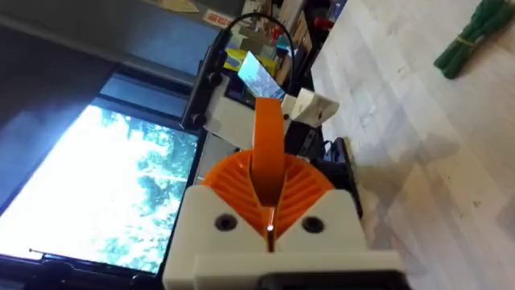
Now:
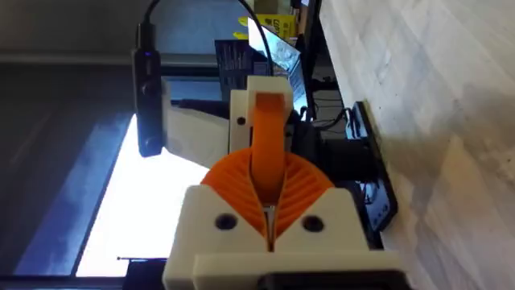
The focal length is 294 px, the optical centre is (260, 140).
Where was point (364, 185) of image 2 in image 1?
hidden
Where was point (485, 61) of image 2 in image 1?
[443, 120]
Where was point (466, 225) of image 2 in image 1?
[415, 220]
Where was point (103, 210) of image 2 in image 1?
[22, 197]
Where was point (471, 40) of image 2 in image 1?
[436, 107]
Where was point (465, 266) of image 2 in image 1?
[410, 247]
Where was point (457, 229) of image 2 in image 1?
[408, 223]
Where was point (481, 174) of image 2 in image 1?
[430, 187]
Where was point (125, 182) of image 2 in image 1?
[57, 173]
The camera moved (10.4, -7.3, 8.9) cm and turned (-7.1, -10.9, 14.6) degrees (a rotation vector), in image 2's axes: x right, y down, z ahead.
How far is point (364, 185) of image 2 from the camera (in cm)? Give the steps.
Same point in image 1: hidden, so can't triangulate
Depth ≈ 43.5 cm
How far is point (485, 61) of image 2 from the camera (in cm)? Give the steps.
Same point in image 1: (443, 120)
Lens distortion: small
Without the rotation = (443, 120) rotated by (7.1, 10.9, -14.6) degrees = (520, 15)
Shift in y = 15 - 61 = -46 px
Pixels from centre = 15 - 140 = -125 px
Depth = (focal length · move down - pixels from centre · move ahead) / shift = (294 · (-7.3) - (-125) · 8.9) / (-46) = (-2146.2 - (-1112.5)) / (-46) = -1033.7 / (-46) = 22.5 cm
